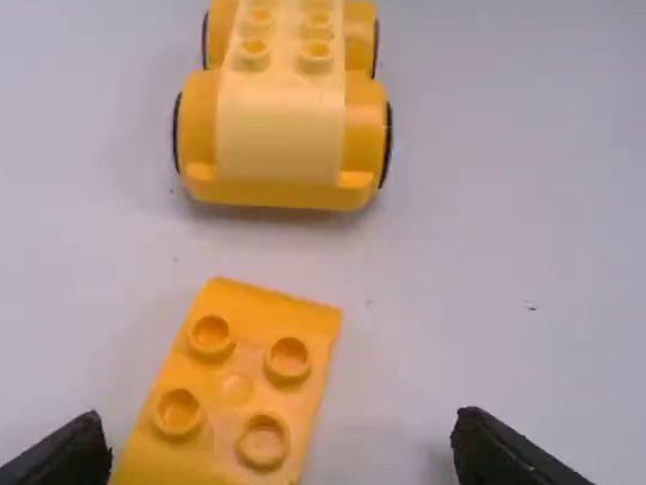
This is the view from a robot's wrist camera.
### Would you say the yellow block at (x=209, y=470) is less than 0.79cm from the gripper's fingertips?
no

